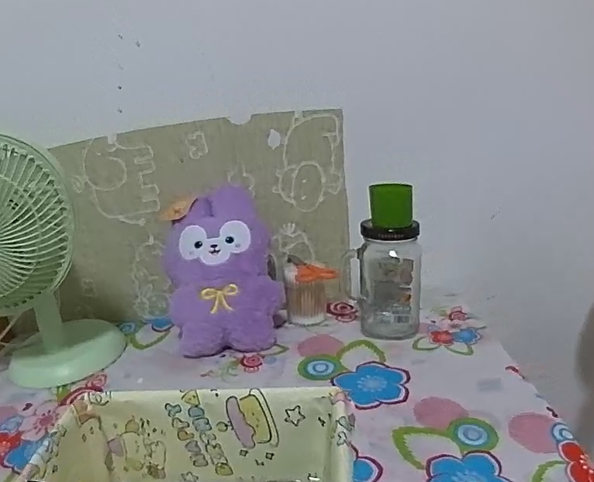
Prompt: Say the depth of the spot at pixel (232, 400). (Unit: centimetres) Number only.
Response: 30.5

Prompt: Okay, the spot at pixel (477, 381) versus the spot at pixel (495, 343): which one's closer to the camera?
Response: spot at pixel (477, 381)

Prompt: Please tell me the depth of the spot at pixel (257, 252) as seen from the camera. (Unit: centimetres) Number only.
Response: 59.4

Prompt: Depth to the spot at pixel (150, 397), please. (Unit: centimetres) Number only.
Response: 30.7

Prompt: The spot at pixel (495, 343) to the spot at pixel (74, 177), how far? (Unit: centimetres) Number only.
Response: 61.0

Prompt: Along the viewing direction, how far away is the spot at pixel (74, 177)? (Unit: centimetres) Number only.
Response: 63.6

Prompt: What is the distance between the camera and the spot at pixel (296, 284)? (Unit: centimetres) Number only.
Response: 61.4

